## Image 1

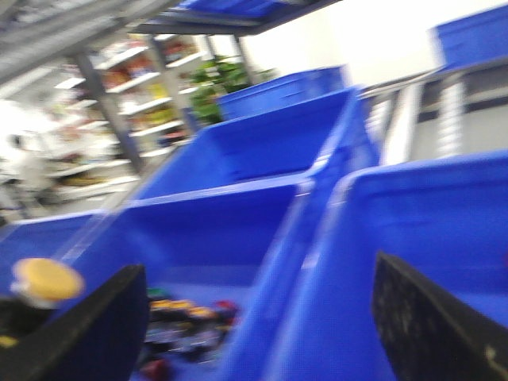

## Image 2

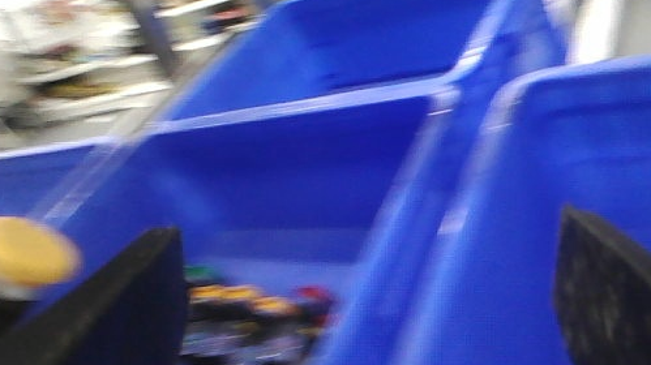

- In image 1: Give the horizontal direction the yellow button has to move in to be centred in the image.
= right
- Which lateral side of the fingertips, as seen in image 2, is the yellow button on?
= left
